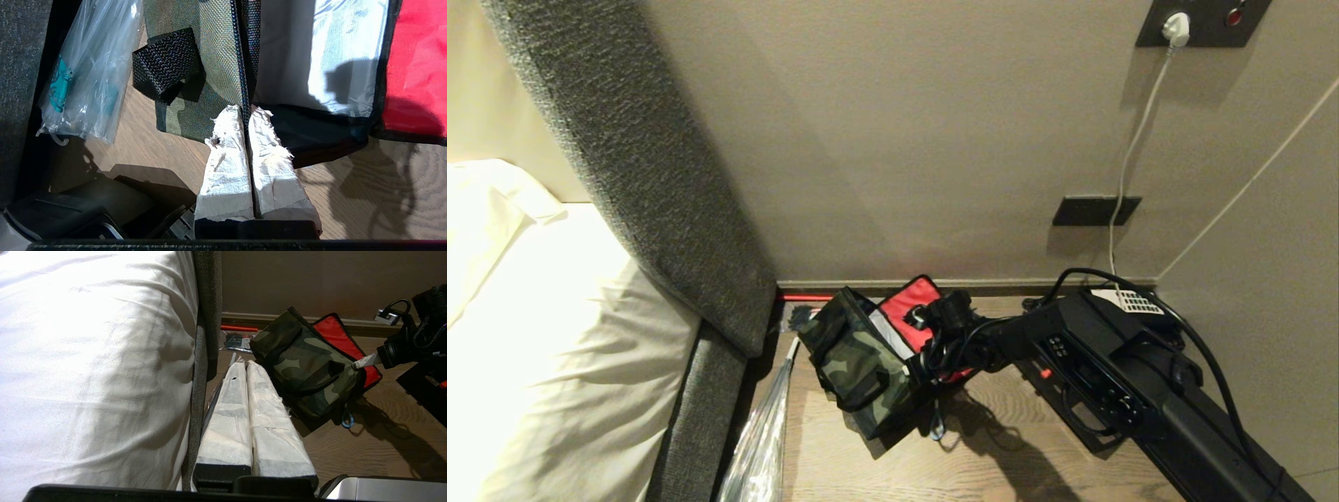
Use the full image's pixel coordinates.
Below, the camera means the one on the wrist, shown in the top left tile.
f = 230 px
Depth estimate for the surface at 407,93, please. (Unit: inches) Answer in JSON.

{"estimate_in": 10.5}

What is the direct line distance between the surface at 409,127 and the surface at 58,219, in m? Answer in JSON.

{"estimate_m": 0.460}

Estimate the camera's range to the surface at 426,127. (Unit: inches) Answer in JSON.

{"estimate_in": 10.4}

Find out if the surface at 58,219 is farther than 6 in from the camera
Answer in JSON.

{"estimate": true}

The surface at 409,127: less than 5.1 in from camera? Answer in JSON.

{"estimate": false}

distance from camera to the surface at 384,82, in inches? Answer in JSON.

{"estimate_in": 10.4}

